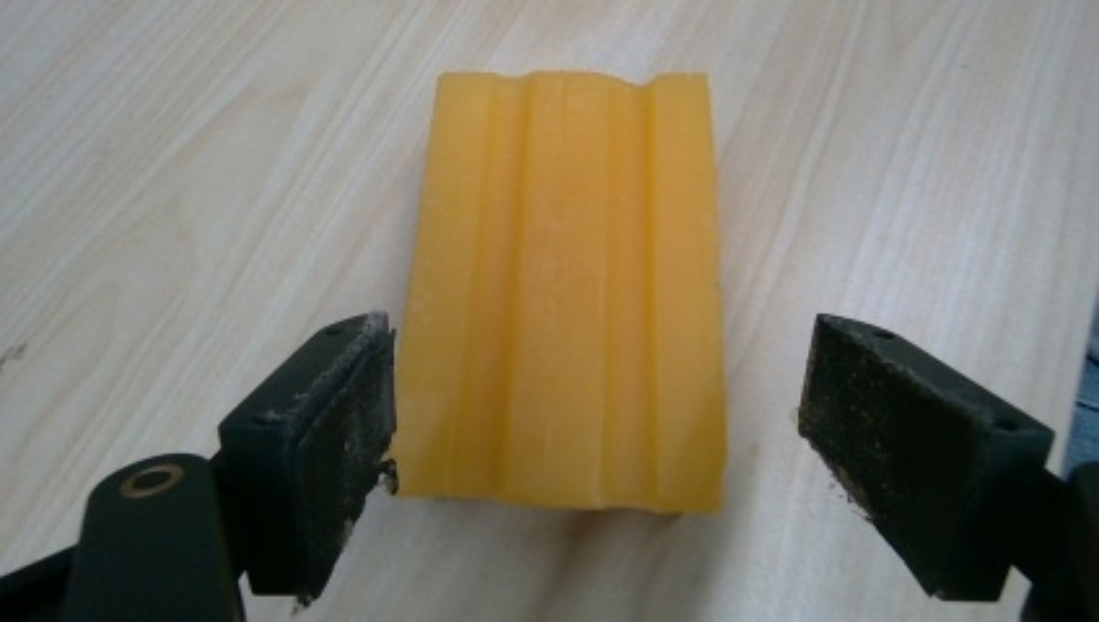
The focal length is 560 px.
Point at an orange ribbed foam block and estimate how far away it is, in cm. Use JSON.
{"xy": [563, 387], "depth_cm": 12.0}
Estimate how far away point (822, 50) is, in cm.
18.0
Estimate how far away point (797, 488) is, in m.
0.140
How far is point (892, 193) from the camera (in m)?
0.163
